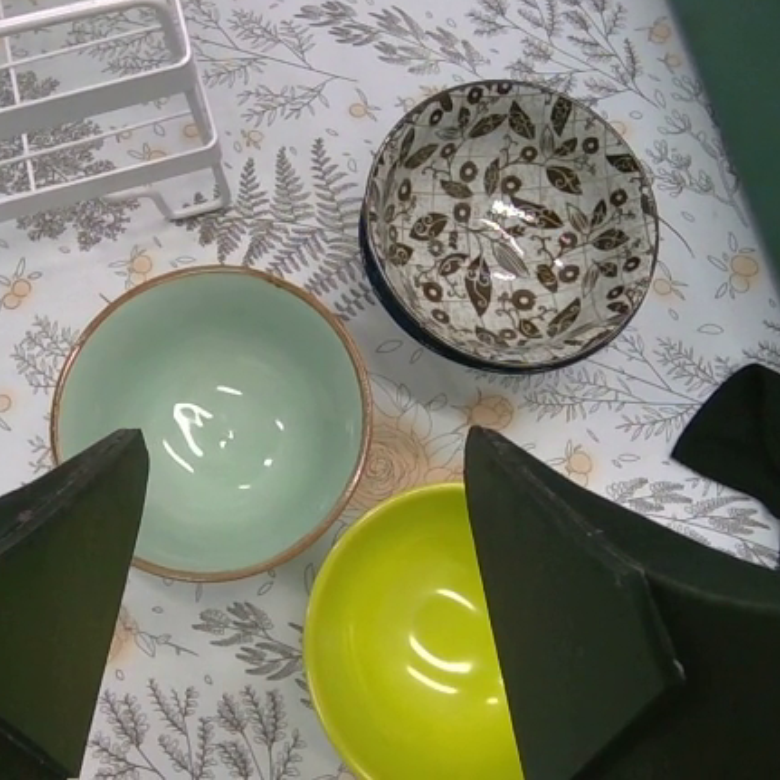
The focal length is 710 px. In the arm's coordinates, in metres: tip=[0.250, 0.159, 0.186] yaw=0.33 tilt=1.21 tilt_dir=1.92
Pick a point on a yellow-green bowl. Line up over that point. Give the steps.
Yellow-green bowl: at (404, 675)
Going straight down, the gripper lands at: (321, 510)
Error right in the picture ~ 0.031 m
Error up in the picture ~ -0.057 m
Picture right, in the arm's axes = (cos(yaw), sin(yaw)) = (cos(0.33), sin(0.33)) = (0.946, 0.324)
Picture up, in the arm's axes = (-sin(yaw), cos(yaw)) = (-0.324, 0.946)
Move = error right * picture right + error up * picture up = 0.031 * (0.946, 0.324) + (-0.057) * (-0.324, 0.946) = (0.048, -0.044) m
Target = tip + move = (0.250, 0.159) + (0.048, -0.044) = (0.298, 0.115) m
Length of the move = sqrt(0.048**2 + (-0.044)**2) = 0.065 m
Lined up before the move (within 0.02 m)? 0.065 >= 0.02, so no
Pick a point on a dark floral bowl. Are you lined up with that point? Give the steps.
Dark floral bowl: at (513, 223)
Going straight down, the gripper lands at: (321, 510)
Error right in the picture ~ 0.086 m
Error up in the picture ~ 0.132 m
Picture right, in the arm's axes = (cos(yaw), sin(yaw)) = (cos(0.33), sin(0.33)) = (0.946, 0.324)
Picture up, in the arm's axes = (-sin(yaw), cos(yaw)) = (-0.324, 0.946)
Move = error right * picture right + error up * picture up = 0.086 * (0.946, 0.324) + 0.132 * (-0.324, 0.946) = (0.039, 0.153) m
Target = tip + move = (0.250, 0.159) + (0.039, 0.153) = (0.289, 0.312) m
Length of the move = sqrt(0.039**2 + 0.153**2) = 0.158 m
Lined up (within 0.02 m)? 0.158 >= 0.02, so no
